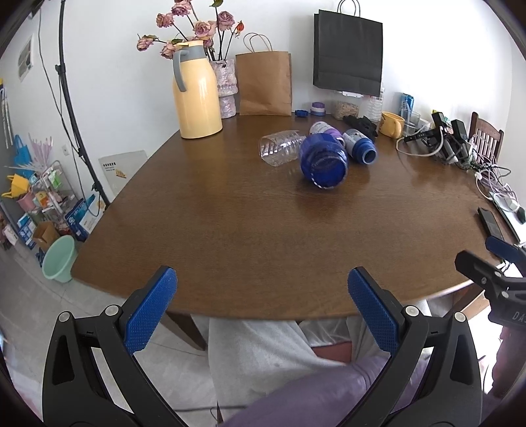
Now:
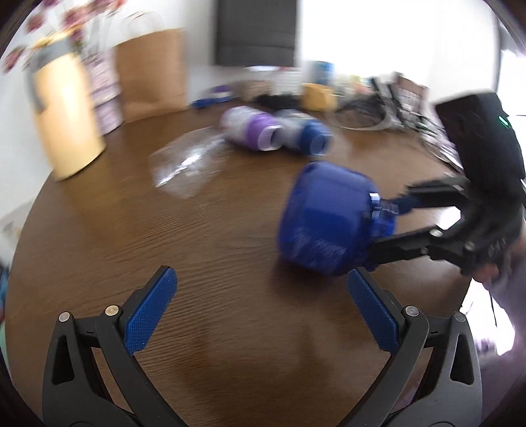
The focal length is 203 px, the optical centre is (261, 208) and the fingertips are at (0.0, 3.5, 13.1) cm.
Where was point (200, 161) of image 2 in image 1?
[287, 149]
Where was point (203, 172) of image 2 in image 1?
[288, 155]
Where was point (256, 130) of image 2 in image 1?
[326, 139]
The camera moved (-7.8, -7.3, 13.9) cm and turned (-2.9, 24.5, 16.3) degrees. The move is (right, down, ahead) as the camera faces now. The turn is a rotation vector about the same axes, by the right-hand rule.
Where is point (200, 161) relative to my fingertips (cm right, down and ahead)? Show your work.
Same point in image 1: (287, 149)
Lens distortion: too large to triangulate
Depth by eye ≈ 22.1 cm
Right of the camera ≈ -6.9 cm
Down from the camera ≈ -5.4 cm
From the fingertips = (right, down, depth) - fingertips = (-6.9, -5.4, 22.1) - (0.0, 3.5, 13.1) = (-6.9, -8.9, 9.0) cm
If I closed now, would that point be between the fingertips? no
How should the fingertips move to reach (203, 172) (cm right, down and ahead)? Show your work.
Same point in image 1: (288, 155)
Lens distortion: too large to triangulate
Depth by eye ≈ 23.3 cm
Right of the camera ≈ -6.9 cm
Down from the camera ≈ -4.4 cm
From the fingertips = (right, down, depth) - fingertips = (-6.9, -4.4, 23.3) - (0.0, 3.5, 13.1) = (-6.9, -7.9, 10.2) cm
If I closed now, would that point be between the fingertips? no
